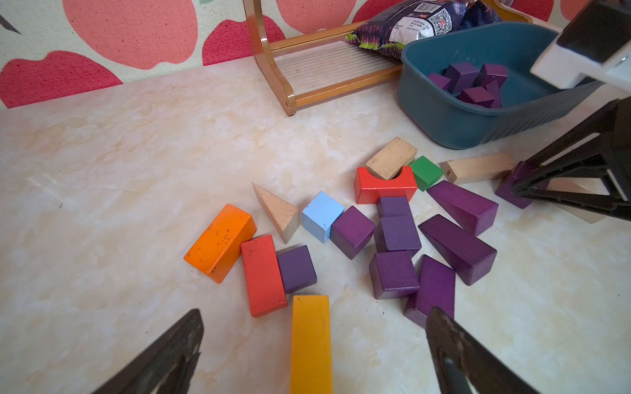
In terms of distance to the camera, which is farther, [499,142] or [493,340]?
[499,142]

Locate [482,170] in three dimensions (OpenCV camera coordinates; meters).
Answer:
(0.195, -0.023, 0.251)

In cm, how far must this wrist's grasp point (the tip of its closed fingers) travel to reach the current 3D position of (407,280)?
10.9

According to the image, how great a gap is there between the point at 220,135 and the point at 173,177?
8.2 centimetres

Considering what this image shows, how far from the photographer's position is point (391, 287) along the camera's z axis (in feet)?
0.56

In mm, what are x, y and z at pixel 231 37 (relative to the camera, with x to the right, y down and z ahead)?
(-160, -291, 444)

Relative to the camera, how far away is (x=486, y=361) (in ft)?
0.21

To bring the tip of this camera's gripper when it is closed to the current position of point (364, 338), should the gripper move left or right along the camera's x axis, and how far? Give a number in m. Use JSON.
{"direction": "right", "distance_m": 0.042}

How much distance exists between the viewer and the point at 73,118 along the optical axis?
1.122 ft

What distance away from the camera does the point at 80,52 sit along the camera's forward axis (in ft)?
1.23

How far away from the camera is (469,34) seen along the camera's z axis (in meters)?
0.32

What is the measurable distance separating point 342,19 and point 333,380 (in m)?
0.60

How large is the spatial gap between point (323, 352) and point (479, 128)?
0.880 feet

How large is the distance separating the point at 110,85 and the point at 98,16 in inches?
4.19

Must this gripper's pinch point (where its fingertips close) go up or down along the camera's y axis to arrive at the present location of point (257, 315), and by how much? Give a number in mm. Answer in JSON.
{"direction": "down", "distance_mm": 44}

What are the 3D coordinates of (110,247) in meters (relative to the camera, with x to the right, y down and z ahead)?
(-0.203, 0.053, 0.224)

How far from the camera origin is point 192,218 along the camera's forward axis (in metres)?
0.24

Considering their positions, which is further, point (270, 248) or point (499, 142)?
point (499, 142)

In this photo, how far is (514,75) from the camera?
350 mm

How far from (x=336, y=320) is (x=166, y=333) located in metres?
0.14

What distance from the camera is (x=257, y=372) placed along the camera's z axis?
16.7cm

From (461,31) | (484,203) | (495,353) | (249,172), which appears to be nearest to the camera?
(495,353)

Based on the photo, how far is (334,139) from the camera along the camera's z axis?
30.3 cm

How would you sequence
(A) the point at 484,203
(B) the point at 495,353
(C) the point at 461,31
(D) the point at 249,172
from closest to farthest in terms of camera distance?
(B) the point at 495,353
(A) the point at 484,203
(D) the point at 249,172
(C) the point at 461,31

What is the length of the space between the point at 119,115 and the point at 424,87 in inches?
17.42

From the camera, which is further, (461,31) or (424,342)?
(461,31)

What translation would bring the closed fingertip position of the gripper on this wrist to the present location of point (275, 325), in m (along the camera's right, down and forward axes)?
(-0.030, 0.053, 0.088)
